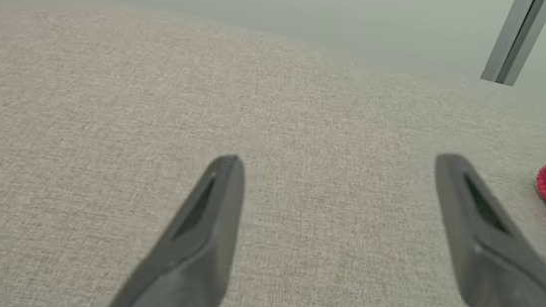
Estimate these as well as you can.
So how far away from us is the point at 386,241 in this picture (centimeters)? It's 23.2 cm away.
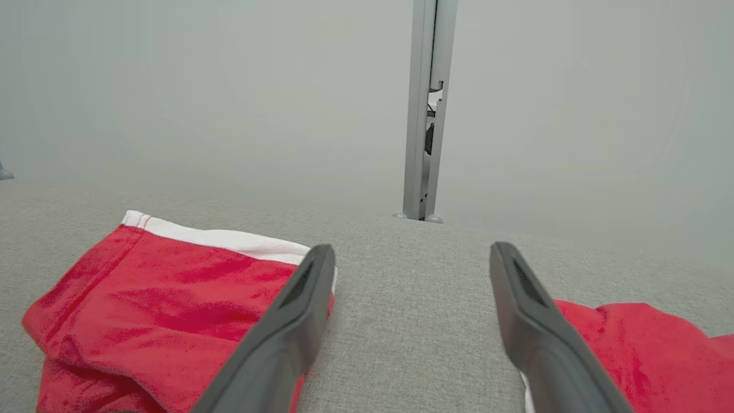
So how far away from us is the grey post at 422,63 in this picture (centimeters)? It's 52.2 cm away.
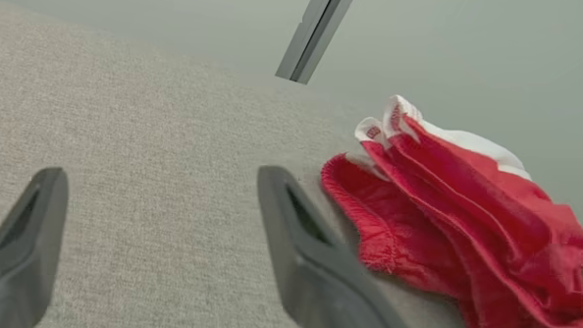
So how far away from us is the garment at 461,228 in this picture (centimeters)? It's 24.6 cm away.
